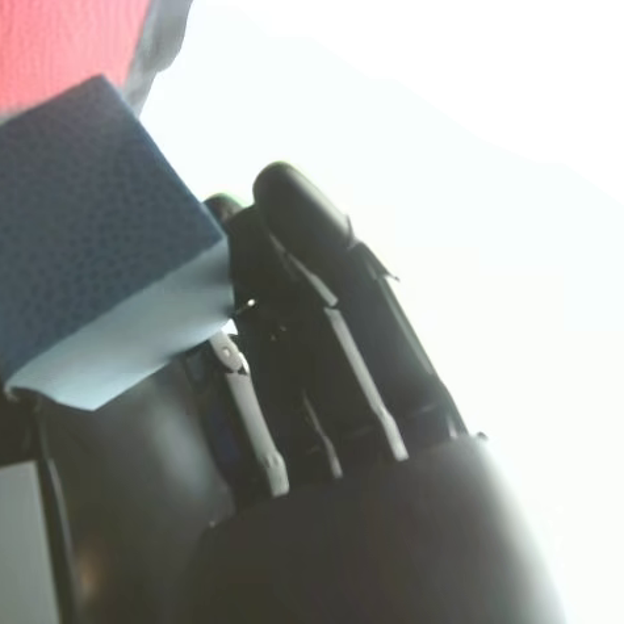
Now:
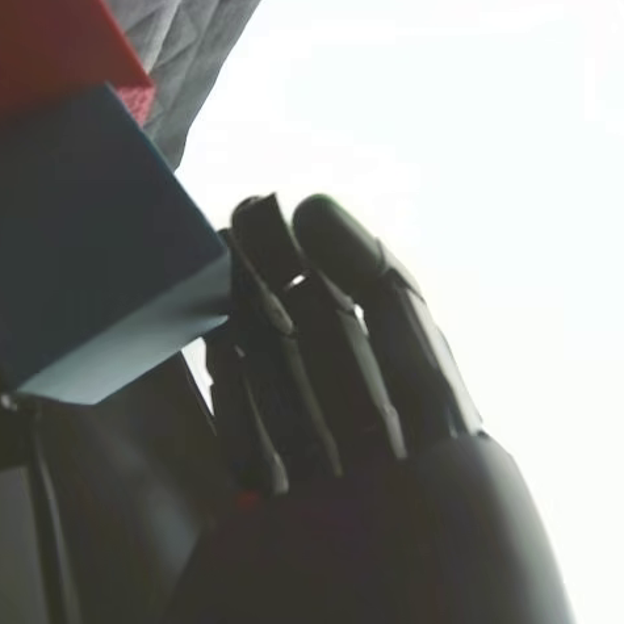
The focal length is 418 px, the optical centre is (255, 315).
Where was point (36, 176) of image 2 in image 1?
moved
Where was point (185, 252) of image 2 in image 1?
moved
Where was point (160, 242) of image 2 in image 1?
moved
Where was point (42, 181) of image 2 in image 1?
moved
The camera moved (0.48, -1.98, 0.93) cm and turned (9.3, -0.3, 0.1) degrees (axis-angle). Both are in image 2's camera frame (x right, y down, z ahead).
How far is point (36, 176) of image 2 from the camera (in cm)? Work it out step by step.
Same point in image 1: it moved, so can't triangulate
Depth ≈ 9.5 cm
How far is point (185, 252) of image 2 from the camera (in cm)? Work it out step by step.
Same point in image 1: it moved, so can't triangulate
Depth ≈ 9.4 cm
